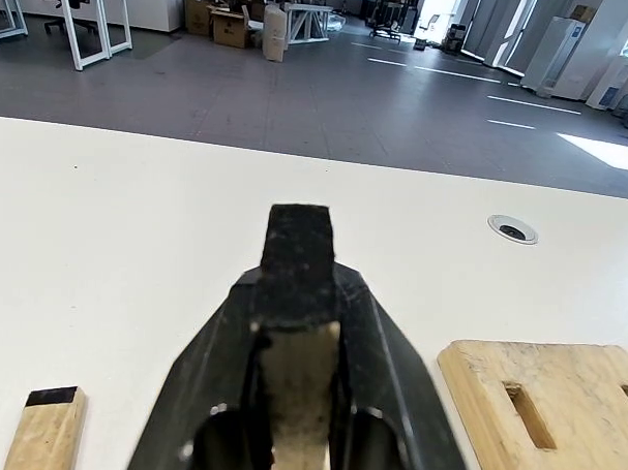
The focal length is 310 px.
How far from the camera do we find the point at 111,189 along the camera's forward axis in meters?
0.326

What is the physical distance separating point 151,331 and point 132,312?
0.022m

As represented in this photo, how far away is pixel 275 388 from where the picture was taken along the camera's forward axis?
0.063 metres

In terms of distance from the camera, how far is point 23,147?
0.359 metres

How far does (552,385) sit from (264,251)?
0.224 meters

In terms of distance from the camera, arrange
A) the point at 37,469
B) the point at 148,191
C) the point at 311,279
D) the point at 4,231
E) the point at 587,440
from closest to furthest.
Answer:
the point at 311,279
the point at 37,469
the point at 587,440
the point at 4,231
the point at 148,191

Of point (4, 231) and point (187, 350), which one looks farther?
point (4, 231)

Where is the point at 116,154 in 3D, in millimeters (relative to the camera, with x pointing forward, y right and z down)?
(382, -238, -96)

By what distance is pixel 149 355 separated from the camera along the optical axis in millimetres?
195

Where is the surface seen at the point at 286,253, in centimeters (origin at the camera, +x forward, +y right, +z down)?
(6.8, -0.6, 0.4)

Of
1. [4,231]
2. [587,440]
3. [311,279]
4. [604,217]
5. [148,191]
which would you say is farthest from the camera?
[604,217]

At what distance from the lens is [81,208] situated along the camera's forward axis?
11.66 inches

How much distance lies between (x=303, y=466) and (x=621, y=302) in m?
0.397

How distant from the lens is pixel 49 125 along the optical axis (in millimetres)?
409

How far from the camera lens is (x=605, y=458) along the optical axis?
0.532 feet

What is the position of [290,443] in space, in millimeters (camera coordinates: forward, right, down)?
(72, -6, 50)

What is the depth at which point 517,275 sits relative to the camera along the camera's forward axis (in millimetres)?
325

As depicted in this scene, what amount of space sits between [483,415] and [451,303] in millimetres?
112

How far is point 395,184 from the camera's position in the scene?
1.453 feet

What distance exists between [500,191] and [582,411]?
367 millimetres

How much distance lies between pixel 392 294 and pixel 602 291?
239 millimetres

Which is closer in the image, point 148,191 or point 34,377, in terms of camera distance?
point 34,377

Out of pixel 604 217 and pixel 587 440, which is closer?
pixel 587 440
